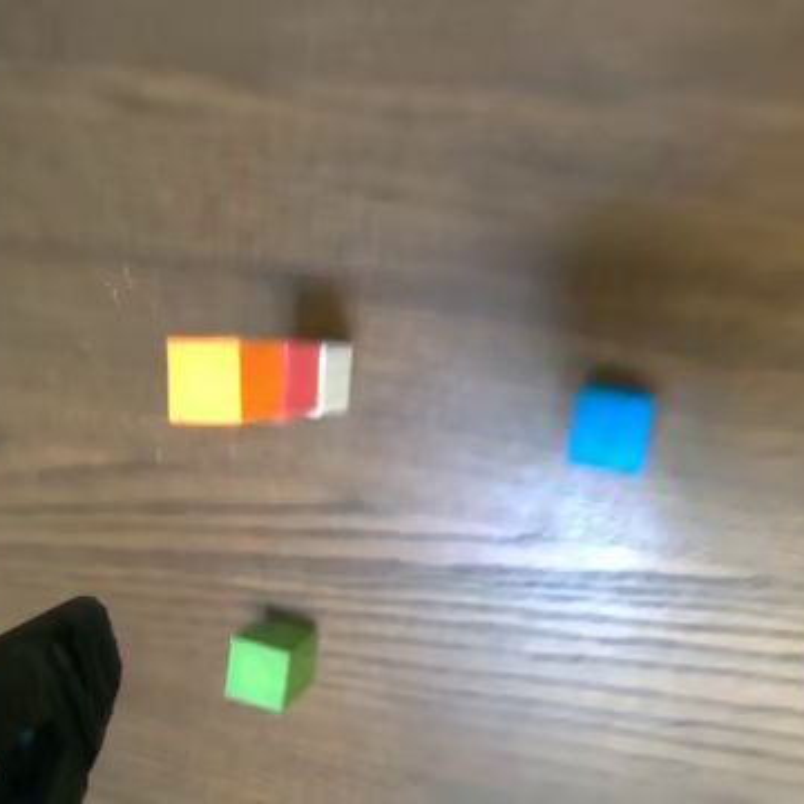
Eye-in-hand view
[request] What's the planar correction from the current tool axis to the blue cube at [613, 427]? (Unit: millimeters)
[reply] 46 millimeters right / 48 millimeters down.
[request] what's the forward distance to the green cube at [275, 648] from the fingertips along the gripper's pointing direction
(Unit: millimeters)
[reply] 135 millimeters.
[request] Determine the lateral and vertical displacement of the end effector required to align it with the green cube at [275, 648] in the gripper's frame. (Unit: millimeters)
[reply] 79 millimeters left / 147 millimeters down.
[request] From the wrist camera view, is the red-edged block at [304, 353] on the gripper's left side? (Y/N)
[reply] Y.
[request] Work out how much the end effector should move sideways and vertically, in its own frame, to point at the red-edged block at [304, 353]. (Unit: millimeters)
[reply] 61 millimeters left / 32 millimeters down.
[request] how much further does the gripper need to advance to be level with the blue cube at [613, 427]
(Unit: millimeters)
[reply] 142 millimeters.
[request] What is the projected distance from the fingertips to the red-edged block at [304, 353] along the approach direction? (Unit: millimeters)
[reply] 164 millimeters.
